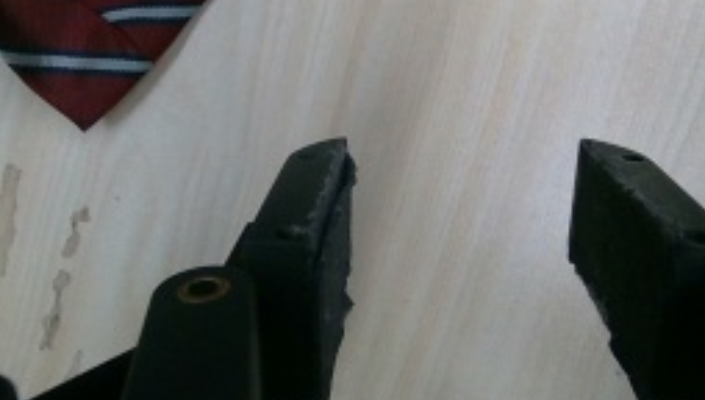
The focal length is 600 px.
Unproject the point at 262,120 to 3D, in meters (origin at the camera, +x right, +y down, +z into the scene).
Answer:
(-0.029, -0.026, 0.198)

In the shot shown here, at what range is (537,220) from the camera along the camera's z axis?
0.195m

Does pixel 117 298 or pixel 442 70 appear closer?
pixel 442 70

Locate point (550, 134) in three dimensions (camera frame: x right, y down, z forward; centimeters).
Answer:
(6.5, -2.1, 18.9)

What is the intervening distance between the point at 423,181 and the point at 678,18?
97 millimetres

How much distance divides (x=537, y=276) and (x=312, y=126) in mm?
89

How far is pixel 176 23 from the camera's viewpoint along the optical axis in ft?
0.620

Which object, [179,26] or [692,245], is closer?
[692,245]

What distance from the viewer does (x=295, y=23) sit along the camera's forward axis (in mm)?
191

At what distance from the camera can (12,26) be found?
17.4cm

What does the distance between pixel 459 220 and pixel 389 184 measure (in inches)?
1.01

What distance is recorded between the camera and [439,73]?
18.9 cm

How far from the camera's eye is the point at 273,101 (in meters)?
0.196

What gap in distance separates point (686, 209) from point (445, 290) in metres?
0.130

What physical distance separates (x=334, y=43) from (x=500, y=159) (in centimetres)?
6.6

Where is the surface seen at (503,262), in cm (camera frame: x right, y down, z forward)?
(5.1, 2.1, 19.8)

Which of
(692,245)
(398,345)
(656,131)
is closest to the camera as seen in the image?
(692,245)

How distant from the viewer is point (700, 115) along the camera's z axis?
0.183 m

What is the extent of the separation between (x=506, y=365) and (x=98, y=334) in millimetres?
139

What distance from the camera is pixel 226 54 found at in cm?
19.5

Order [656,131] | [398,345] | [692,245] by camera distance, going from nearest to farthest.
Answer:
[692,245], [656,131], [398,345]

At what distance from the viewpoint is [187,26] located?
19.5 centimetres
